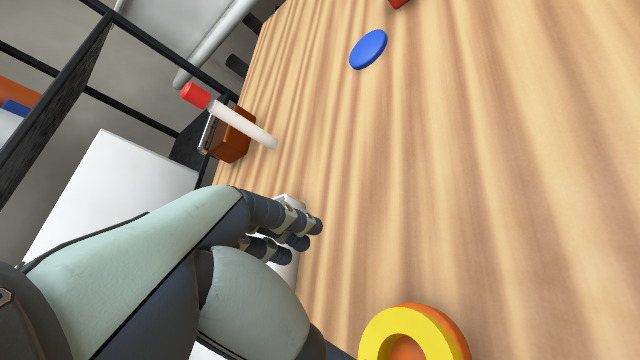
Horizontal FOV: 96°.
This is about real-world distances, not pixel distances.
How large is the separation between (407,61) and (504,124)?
0.16 metres

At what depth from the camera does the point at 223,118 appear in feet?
1.46

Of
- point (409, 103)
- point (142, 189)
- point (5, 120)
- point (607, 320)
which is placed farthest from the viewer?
point (5, 120)

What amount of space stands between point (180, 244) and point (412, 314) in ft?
0.55

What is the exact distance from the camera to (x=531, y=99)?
226 mm

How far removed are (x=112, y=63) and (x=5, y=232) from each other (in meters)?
1.25

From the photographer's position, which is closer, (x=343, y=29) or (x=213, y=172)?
(x=343, y=29)

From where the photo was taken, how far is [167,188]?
101.8 cm

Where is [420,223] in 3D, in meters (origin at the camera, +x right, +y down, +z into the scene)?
(0.087, 0.037, 0.248)

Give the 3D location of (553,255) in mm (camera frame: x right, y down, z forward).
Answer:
(143, 46, 177)

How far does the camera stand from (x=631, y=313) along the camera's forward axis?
5.75 inches

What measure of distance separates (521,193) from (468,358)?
116mm

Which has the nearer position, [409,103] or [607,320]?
[607,320]

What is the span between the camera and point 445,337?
0.567 feet

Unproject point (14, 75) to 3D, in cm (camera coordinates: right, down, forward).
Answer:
(-174.7, -59.8, 164.9)

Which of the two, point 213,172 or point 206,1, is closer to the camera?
point 206,1

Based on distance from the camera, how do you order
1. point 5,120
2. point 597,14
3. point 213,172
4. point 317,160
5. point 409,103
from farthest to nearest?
1. point 213,172
2. point 5,120
3. point 317,160
4. point 409,103
5. point 597,14

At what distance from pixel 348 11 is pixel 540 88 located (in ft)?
1.30

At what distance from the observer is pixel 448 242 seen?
22.5 centimetres

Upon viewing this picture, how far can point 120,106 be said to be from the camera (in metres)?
1.71

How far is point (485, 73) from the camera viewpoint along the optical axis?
0.871ft

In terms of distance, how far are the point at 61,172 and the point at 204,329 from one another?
2.19m

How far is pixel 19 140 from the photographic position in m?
0.89
